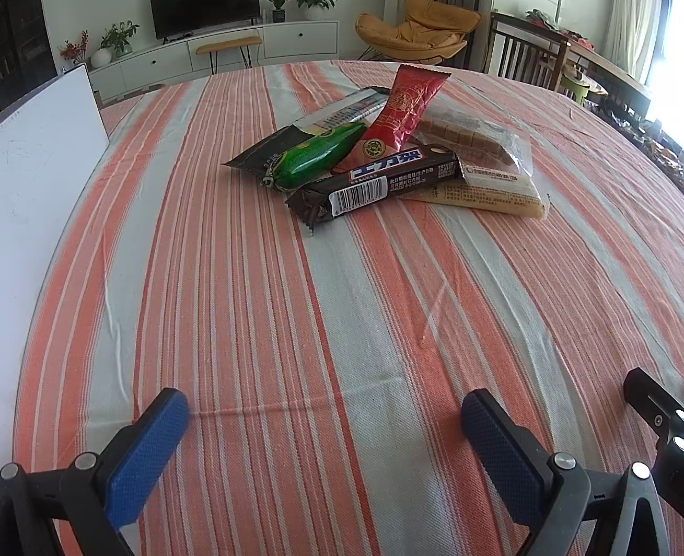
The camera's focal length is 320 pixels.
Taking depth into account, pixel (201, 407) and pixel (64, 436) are 3 in apart.
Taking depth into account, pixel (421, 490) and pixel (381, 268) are 4 in apart.
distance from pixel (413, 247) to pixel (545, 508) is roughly 5 in
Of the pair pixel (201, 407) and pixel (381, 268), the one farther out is pixel (381, 268).
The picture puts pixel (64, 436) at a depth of 3 in.
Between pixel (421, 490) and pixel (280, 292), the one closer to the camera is pixel (421, 490).
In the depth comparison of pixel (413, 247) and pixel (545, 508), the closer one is pixel (545, 508).
